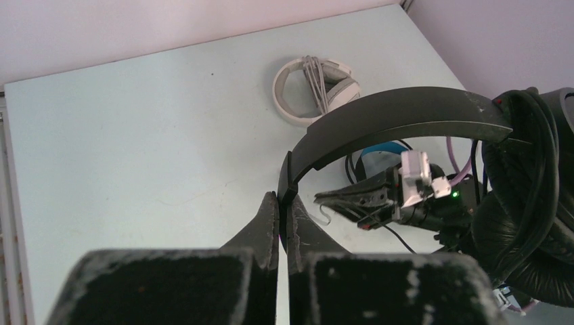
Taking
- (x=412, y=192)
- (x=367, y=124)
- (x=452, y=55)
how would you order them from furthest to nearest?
(x=452, y=55), (x=412, y=192), (x=367, y=124)

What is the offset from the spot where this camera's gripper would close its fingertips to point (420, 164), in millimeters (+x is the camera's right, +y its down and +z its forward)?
(171, -16, 221)

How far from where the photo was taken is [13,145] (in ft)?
1.91

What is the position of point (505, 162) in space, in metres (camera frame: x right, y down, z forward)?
(0.090, 0.000, 0.119)

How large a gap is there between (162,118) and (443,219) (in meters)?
0.59

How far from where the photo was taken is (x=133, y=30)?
2.141 ft

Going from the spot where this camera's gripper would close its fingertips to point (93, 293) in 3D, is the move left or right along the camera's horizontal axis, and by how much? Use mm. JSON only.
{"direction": "left", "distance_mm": 19}

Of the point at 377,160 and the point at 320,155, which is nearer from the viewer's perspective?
the point at 320,155

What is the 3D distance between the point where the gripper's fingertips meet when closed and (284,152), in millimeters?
522

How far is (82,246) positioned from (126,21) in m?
0.47

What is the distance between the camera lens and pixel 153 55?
2.362 feet

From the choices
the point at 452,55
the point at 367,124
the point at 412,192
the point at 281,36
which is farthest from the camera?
the point at 452,55

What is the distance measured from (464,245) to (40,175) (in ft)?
2.52

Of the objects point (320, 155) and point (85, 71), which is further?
point (85, 71)

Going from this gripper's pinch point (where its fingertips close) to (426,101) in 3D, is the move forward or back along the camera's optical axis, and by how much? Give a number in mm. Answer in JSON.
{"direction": "back", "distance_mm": 48}

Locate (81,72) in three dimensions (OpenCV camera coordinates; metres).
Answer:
(-0.482, -0.210, 0.669)

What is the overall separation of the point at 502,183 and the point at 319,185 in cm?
52.7

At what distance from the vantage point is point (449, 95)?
103 mm

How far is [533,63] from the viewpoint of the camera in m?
0.71

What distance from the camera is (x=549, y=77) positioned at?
2.251ft

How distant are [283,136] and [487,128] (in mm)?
596

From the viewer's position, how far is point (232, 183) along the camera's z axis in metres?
0.62

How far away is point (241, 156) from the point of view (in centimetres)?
64.9

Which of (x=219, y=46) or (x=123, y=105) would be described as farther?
(x=219, y=46)

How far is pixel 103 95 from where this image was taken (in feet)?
2.15

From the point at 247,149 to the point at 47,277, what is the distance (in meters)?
0.43

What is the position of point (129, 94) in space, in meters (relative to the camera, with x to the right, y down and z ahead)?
(-0.368, -0.159, 0.667)
